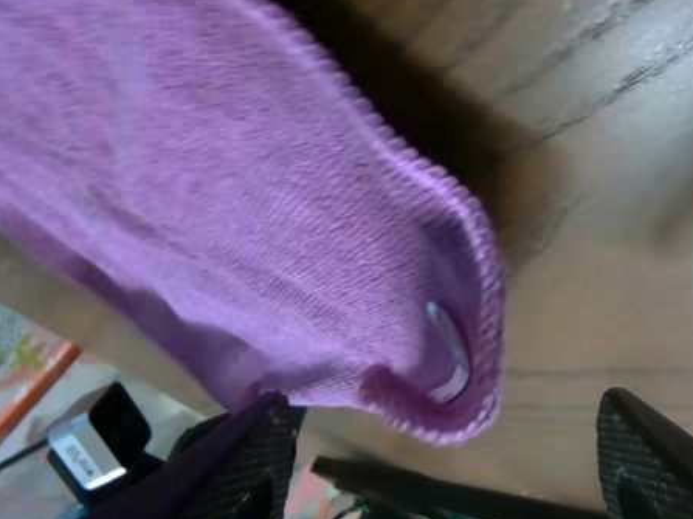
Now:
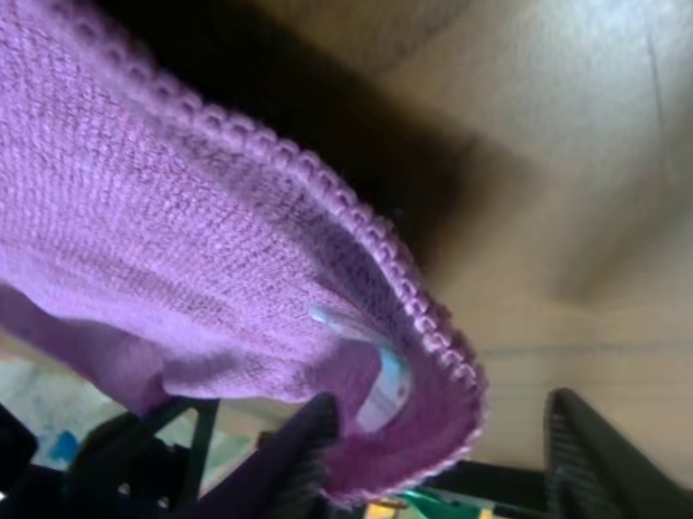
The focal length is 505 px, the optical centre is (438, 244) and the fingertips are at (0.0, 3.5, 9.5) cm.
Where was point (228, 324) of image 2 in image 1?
[343, 333]
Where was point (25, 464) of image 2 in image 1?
[140, 449]
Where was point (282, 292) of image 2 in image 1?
[402, 304]
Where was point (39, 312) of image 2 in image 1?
[171, 316]
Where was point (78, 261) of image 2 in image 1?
[237, 267]
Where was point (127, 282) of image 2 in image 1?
[271, 288]
